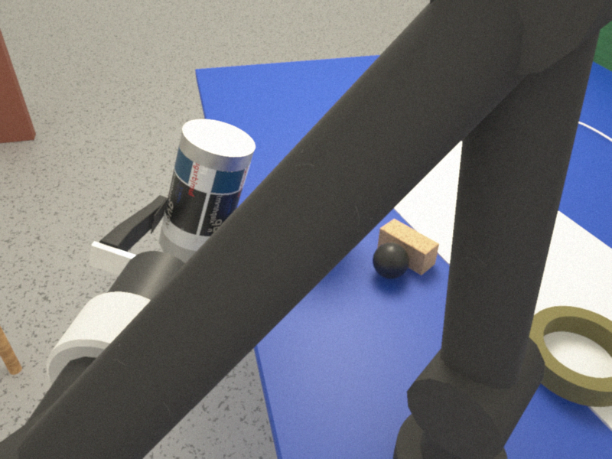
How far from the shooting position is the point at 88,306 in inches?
13.70

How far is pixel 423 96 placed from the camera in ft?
0.669

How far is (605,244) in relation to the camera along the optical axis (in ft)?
2.224

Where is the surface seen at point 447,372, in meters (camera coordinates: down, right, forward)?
(0.091, 0.091, 0.334)

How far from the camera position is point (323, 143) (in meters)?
0.216

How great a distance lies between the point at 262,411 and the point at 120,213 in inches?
36.08

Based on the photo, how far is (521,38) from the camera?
0.658 ft

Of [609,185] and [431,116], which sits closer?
[431,116]

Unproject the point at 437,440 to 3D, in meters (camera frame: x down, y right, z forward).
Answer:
(0.145, 0.091, 0.360)

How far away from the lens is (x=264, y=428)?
115.4 cm

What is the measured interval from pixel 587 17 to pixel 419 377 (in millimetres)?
238

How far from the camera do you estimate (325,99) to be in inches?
40.05

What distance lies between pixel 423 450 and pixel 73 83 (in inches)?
106.40

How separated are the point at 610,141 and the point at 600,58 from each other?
392 mm

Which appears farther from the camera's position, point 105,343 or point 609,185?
point 609,185

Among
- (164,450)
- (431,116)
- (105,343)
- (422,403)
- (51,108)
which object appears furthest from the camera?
(51,108)

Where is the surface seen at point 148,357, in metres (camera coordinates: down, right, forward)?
(0.056, -0.069, 0.230)

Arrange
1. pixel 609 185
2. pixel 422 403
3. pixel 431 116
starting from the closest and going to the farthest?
1. pixel 431 116
2. pixel 422 403
3. pixel 609 185

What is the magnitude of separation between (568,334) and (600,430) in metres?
0.109

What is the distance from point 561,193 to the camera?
25.8 centimetres

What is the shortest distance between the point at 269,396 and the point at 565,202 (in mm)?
522

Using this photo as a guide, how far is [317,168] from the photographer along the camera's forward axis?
21.4 centimetres

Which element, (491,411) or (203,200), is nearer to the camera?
(491,411)
